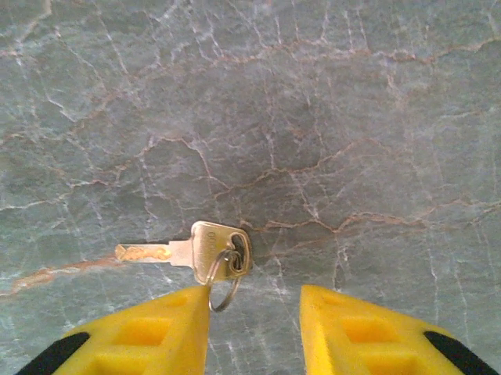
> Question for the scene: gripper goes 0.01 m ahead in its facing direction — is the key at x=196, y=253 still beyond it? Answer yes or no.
yes
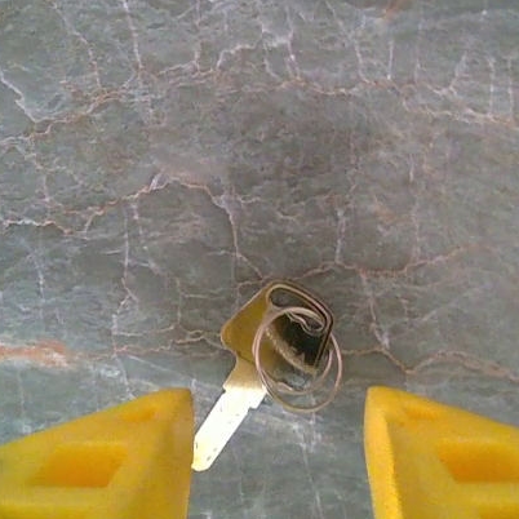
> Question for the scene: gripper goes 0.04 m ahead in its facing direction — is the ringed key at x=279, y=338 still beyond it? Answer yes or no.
no
